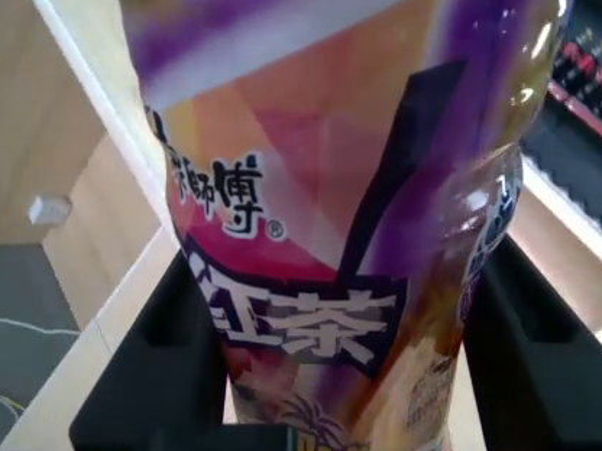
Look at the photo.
From where this photo was taken, how far away is pixel (585, 406)? (Unit: m) Number only.
Answer:
0.068
What's the camera depth reading for pixel (235, 220)? (Unit: m) Number only.
Answer:
0.067
Give an estimate of the distance between pixel (122, 175) and pixel (429, 252). (Unit: m) Number only.
Answer:
1.291
Estimate the distance between the camera and pixel (34, 284). (Unit: m) Number only.
Answer:
1.398
Could you check if pixel (41, 207) is closer to the camera than 3.1 meters?
Answer:
Yes.
From where this photo was taken, how far away is pixel (429, 252)? (Unit: m) Number only.
Answer:
0.069
